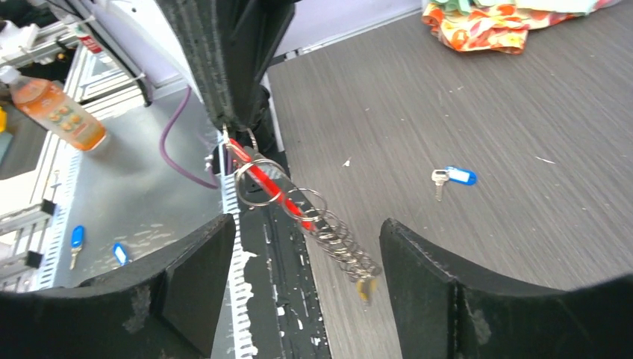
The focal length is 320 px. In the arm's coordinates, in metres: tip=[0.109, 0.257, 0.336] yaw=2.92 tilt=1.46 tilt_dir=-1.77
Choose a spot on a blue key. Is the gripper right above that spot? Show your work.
Blue key: pixel (462, 176)
Where the gripper would land: (366, 332)
Offset right in the picture ~ 0.164 m
Offset up in the picture ~ 0.206 m
Picture right, in the arm's axes = (cos(yaw), sin(yaw)) = (cos(2.92), sin(2.92)) = (-0.976, 0.220)
Picture up, in the arm's axes = (-sin(yaw), cos(yaw)) = (-0.220, -0.976)
Move = offset right * picture right + offset up * picture up = 0.164 * (-0.976, 0.220) + 0.206 * (-0.220, -0.976) = (-0.205, -0.165) m
Target = tip + move = (0.109, 0.257) + (-0.205, -0.165) = (-0.096, 0.092) m
Distance to move = sqrt((-0.205)**2 + (-0.165)**2) = 0.263 m
Lined up (within 0.02 m)? 0.263 >= 0.02, so no
